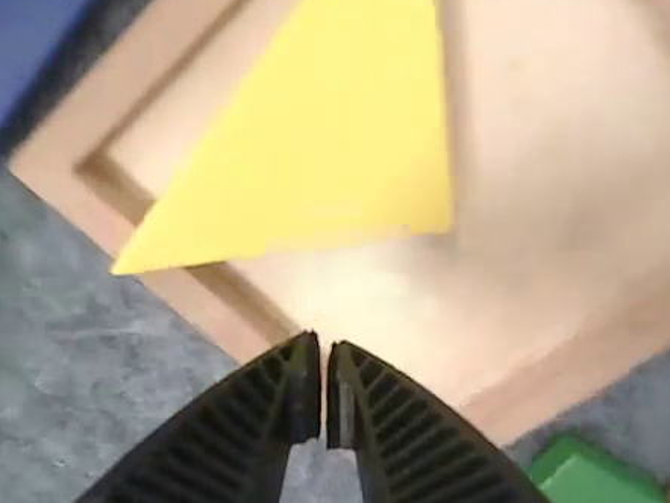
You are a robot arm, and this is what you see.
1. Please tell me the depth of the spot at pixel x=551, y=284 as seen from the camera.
~14.8 cm.
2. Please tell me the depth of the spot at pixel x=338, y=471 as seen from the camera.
~18.3 cm.
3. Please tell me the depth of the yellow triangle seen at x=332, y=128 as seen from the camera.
~12.3 cm.
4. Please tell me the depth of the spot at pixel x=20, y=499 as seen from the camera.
~19.6 cm.
